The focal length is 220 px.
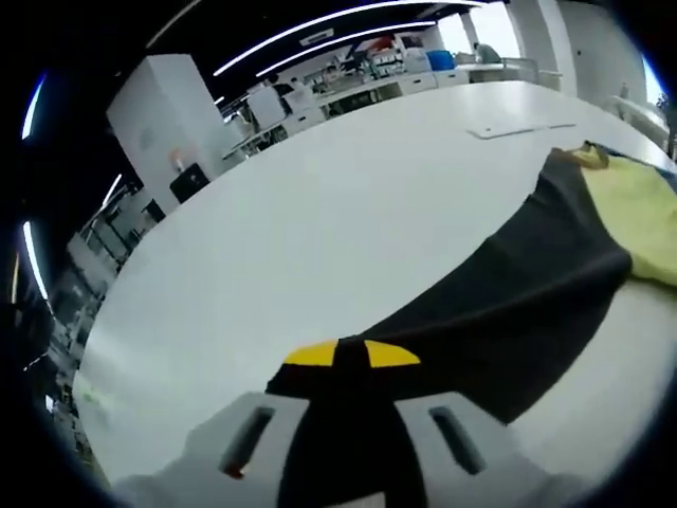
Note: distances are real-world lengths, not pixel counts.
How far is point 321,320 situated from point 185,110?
9.176ft

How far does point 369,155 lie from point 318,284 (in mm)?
266

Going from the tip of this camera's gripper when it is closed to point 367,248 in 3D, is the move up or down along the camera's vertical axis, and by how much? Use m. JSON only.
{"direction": "up", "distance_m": 0.053}

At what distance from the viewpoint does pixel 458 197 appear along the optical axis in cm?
20.1

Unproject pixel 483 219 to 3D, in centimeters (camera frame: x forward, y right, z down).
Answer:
(16.9, 11.9, -2.7)

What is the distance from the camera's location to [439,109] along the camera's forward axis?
46.2cm

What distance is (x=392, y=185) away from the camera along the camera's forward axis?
0.26m

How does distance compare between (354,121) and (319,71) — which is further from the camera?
(319,71)

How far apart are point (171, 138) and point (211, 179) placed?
709 mm

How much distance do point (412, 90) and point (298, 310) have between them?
229.9 cm

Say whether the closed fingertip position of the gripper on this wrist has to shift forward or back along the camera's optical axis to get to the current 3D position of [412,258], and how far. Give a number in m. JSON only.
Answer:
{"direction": "forward", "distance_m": 0.046}

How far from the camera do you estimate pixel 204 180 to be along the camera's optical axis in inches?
71.22

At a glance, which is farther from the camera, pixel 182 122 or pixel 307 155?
pixel 182 122

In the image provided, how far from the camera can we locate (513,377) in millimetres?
81

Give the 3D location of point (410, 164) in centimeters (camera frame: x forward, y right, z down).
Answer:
(28.4, 8.6, -11.9)

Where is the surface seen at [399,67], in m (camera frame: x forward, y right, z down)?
(3.817, 1.186, -4.280)

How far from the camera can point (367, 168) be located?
1.048 ft

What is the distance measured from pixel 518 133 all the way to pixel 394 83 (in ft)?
6.79

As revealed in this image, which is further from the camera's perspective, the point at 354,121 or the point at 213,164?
the point at 213,164

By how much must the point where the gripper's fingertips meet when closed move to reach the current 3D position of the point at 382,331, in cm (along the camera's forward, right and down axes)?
(0.8, 2.4, 0.0)

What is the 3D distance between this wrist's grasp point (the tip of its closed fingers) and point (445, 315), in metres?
0.06

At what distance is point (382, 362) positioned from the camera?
0.08m

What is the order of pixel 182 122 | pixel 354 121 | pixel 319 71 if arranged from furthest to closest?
pixel 319 71 → pixel 182 122 → pixel 354 121

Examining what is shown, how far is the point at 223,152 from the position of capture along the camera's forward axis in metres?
2.05

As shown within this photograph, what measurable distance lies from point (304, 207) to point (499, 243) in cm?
24.3

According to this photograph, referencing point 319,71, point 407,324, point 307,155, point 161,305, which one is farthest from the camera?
point 319,71

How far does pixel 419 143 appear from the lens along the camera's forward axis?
1.082 feet
